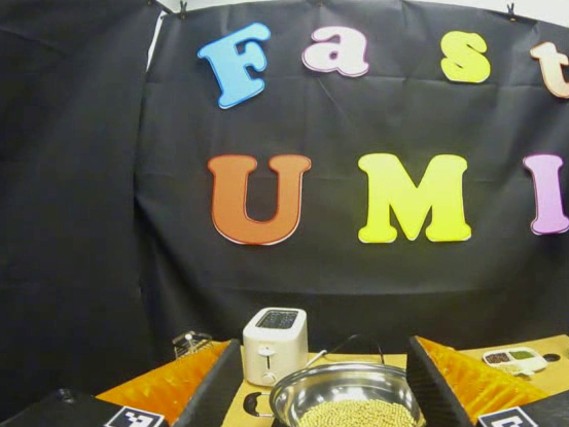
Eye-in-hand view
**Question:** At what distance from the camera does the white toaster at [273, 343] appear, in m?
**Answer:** 0.617 m.

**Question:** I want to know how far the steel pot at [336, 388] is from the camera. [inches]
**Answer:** 19.2 in.

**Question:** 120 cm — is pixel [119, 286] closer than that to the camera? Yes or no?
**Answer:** Yes.

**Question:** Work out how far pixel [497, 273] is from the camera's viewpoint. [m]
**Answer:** 0.824 m.

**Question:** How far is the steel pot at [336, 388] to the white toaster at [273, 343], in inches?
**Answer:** 6.9 in.

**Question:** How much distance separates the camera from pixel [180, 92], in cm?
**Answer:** 103.4 cm.

